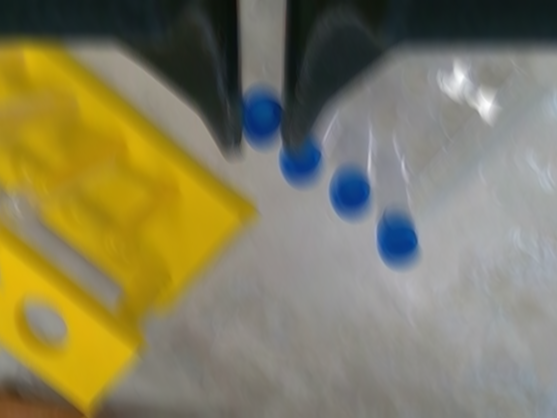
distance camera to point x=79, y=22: 33 millimetres.
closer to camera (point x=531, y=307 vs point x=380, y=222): Point x=380, y=222.
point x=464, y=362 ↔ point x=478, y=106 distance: 128 millimetres.
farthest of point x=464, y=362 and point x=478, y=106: Point x=464, y=362.
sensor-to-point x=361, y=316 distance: 277 millimetres.
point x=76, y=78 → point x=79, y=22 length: 234 millimetres.
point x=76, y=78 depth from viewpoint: 247 millimetres.
